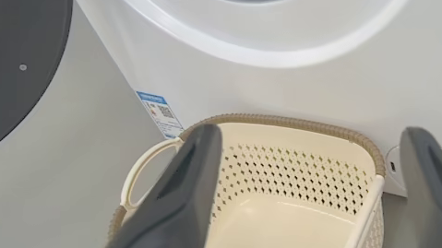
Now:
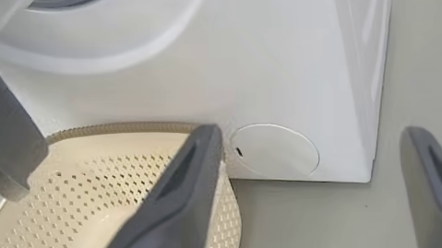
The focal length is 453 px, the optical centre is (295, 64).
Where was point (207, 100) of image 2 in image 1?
[375, 110]
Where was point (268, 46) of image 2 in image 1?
out of view
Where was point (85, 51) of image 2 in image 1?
[261, 41]
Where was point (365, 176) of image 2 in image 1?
out of view
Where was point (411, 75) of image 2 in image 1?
out of view
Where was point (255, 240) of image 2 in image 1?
out of view
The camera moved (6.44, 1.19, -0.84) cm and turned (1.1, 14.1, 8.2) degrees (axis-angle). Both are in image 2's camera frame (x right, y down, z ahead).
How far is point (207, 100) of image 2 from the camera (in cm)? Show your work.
Same point in image 1: (375, 110)
Lens distortion: small
Without the rotation = (375, 110) rotated by (-1.1, -14.1, -8.2) degrees = (269, 114)
Shift in x = 269 - 207 = 62 px
Pixels from centre = 269 - 295 = -26 px
Depth = (focal length × move right - pixels from centre × move ahead) / shift = (453 × 6.44 - (-26) × (-0.84)) / 62 = (2917.32 - 21.84) / 62 = 2895.48 / 62 = 46.7 cm
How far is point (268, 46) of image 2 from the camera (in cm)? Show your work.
Same point in image 1: out of view, so can't triangulate
Depth by eye ≈ 40.3 cm
